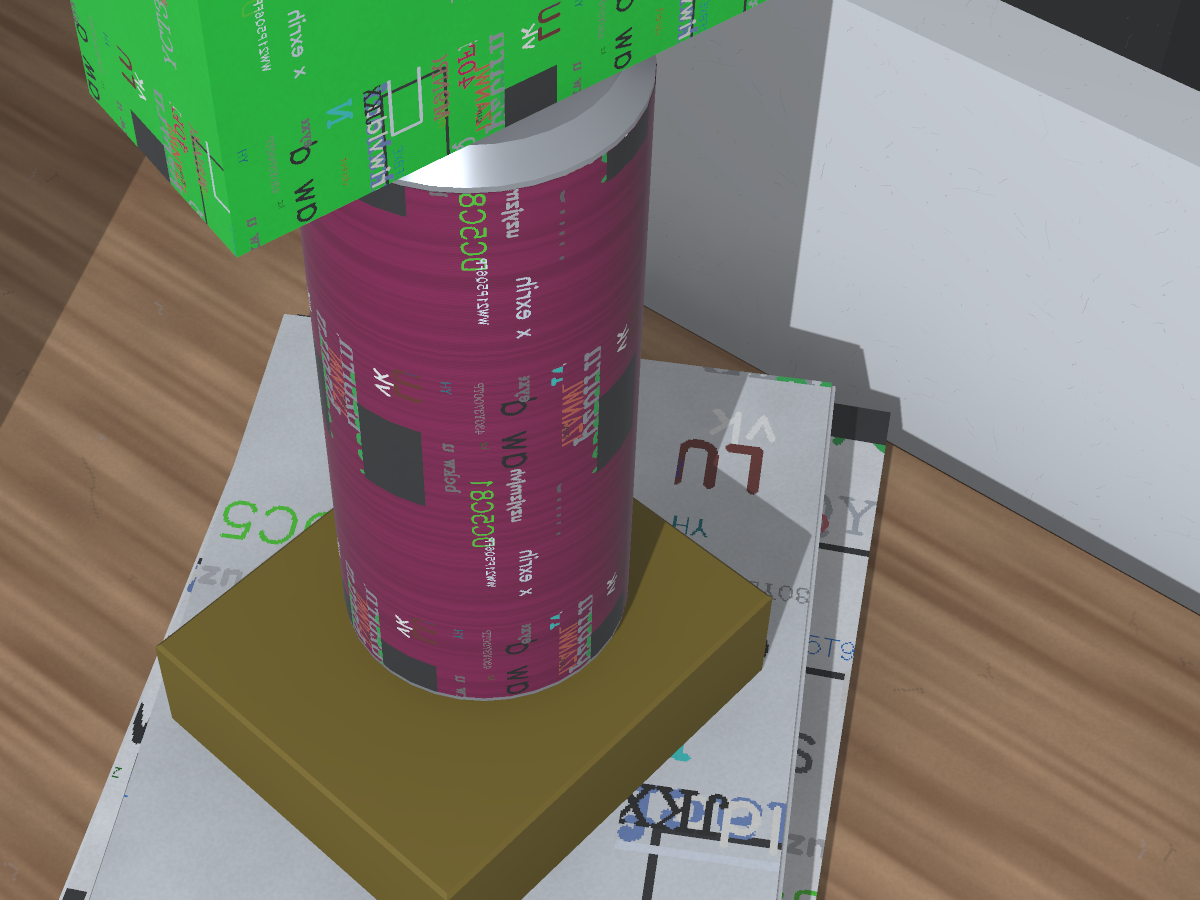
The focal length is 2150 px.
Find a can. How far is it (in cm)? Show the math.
Pixel: (490, 394)
Endpoints: (316, 364), (639, 381)
Size in the image = √((639 - 316)² + (381 - 364)²) = 323 px
Physical size ≈ 5.2 cm
Depth = focal length · physical size / size in the image = 2150 · 5.2 / 323 = 34.6 cm
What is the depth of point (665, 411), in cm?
47.0
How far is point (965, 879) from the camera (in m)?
0.437
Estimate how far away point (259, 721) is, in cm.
38.7
